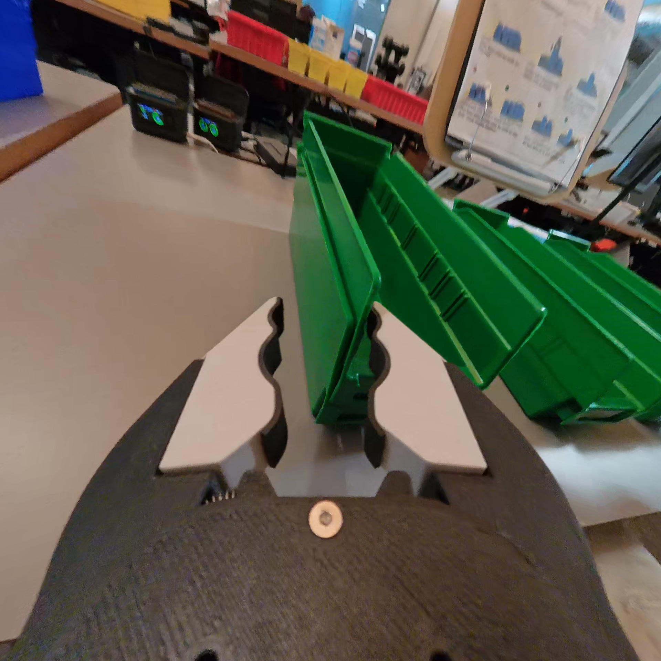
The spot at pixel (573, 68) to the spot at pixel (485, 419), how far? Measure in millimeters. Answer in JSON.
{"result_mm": 656}
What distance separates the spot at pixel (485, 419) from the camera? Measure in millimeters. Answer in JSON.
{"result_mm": 74}
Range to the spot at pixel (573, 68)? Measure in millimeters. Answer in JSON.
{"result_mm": 433}
